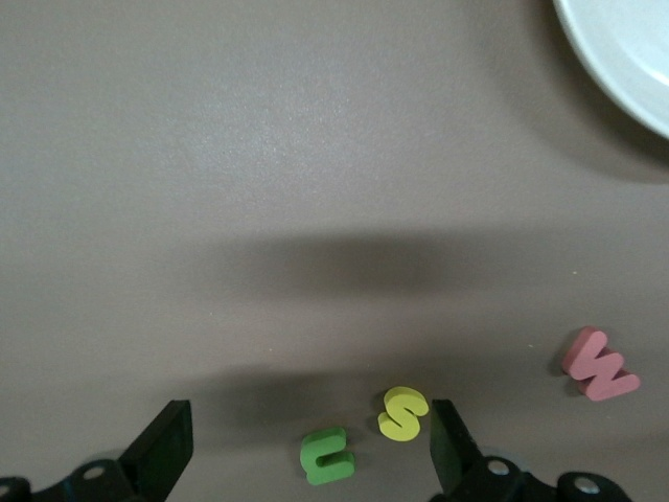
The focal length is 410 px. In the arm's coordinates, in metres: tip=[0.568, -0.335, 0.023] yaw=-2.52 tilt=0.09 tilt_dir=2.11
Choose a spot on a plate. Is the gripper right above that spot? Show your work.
Plate: pixel (619, 37)
Where the gripper would land: (316, 372)
Error right in the picture ~ 0.127 m
Error up in the picture ~ 0.145 m
Picture right, in the arm's axes = (cos(yaw), sin(yaw)) = (cos(-2.52), sin(-2.52)) = (-0.813, -0.582)
Picture up, in the arm's axes = (-sin(yaw), cos(yaw)) = (0.582, -0.813)
Move = error right * picture right + error up * picture up = 0.127 * (-0.813, -0.582) + 0.145 * (0.582, -0.813) = (-0.019, -0.192) m
Target = tip + move = (0.568, -0.335) + (-0.019, -0.192) = (0.549, -0.527) m
Length of the move = sqrt((-0.019)**2 + (-0.192)**2) = 0.193 m
Lined up (within 0.02 m)? 0.193 >= 0.02, so no
